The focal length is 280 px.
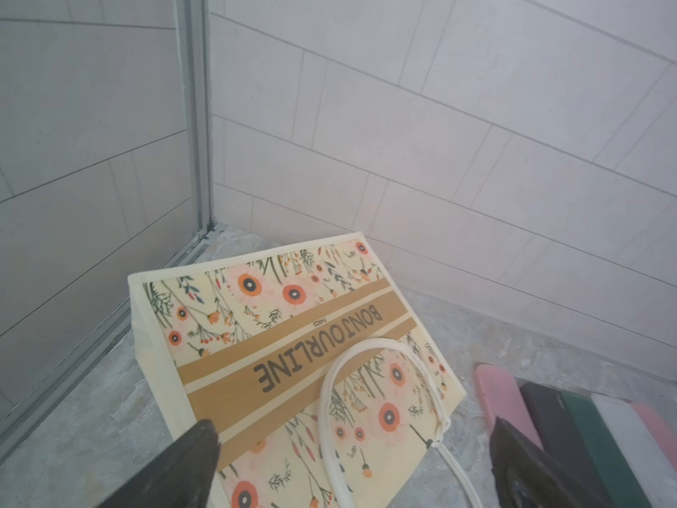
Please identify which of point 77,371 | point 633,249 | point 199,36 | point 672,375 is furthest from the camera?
point 672,375

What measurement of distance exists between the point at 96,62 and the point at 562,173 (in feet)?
2.168

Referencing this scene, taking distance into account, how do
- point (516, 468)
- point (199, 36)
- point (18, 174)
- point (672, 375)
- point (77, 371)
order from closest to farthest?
point (516, 468) → point (18, 174) → point (77, 371) → point (199, 36) → point (672, 375)

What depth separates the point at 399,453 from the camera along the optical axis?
12.16 inches

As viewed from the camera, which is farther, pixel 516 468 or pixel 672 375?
pixel 672 375

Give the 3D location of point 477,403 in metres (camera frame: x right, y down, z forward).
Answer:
(0.220, 0.220, 0.423)

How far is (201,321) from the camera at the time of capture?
29.1cm

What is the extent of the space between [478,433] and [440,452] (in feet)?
0.244

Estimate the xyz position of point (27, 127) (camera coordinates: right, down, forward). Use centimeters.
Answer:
(-29.6, -11.4, 29.5)

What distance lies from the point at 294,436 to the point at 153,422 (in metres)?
0.170

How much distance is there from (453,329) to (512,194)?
0.834 feet

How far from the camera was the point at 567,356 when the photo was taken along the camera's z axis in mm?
545

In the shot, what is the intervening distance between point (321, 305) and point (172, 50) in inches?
16.15

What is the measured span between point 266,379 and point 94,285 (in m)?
0.299

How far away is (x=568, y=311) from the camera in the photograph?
583mm

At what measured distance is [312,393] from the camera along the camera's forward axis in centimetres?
29.8

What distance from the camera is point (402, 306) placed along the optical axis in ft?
1.458

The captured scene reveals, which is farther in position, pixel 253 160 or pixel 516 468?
pixel 253 160

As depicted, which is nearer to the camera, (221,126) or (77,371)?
(77,371)

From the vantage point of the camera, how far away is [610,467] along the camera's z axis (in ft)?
1.195

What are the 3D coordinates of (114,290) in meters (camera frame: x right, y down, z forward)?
(-0.334, 0.052, 0.444)

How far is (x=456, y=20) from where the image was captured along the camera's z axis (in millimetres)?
389

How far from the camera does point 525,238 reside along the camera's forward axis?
52.4 centimetres
